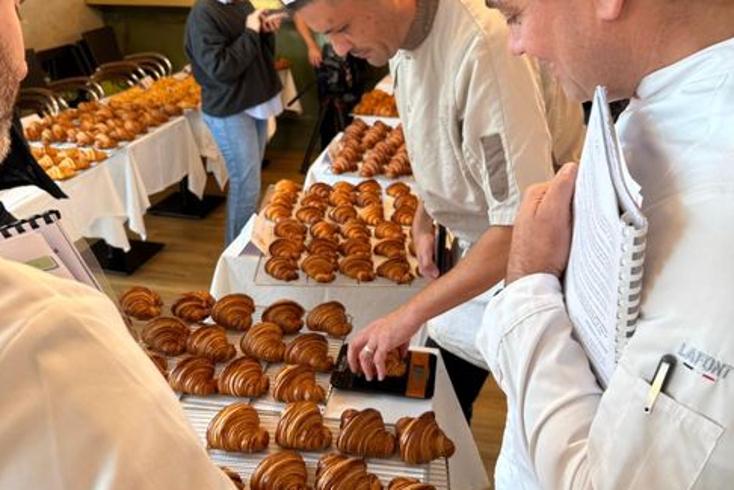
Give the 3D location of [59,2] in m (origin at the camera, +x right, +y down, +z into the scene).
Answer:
(-2.93, -2.31, 6.29)

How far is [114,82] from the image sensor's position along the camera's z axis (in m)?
5.75

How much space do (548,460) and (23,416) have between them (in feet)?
2.21

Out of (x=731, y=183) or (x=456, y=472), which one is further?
(x=456, y=472)

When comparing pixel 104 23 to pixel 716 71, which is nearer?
pixel 716 71

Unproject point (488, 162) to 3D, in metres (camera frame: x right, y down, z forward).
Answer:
(0.29, -0.19, 1.59)

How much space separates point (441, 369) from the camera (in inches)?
73.8

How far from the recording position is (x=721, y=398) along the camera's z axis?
2.28 ft

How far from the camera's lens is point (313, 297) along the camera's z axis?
245 cm

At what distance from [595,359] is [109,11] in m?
7.17

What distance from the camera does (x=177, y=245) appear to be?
4.92 m

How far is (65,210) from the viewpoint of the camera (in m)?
3.49

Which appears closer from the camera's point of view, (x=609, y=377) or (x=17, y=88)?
(x=17, y=88)

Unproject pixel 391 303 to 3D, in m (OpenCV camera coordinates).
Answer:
(0.09, 0.21, 2.47)

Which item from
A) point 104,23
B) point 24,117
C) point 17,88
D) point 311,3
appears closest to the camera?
point 17,88

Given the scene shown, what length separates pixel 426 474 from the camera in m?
1.55

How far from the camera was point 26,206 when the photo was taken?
2835 millimetres

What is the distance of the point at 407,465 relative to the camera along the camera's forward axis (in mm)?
1567

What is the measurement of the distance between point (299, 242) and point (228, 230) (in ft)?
6.72

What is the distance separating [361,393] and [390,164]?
73.4 inches

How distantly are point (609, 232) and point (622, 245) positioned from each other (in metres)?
0.04

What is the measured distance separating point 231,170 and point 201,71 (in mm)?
658

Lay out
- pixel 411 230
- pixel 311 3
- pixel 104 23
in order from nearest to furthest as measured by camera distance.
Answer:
1. pixel 311 3
2. pixel 411 230
3. pixel 104 23
